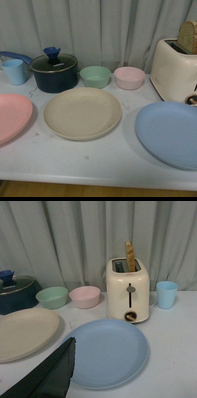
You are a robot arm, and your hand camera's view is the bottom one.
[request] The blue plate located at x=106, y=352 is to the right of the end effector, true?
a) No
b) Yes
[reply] a
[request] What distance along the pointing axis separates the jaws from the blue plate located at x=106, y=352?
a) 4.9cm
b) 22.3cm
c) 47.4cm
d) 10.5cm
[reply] b
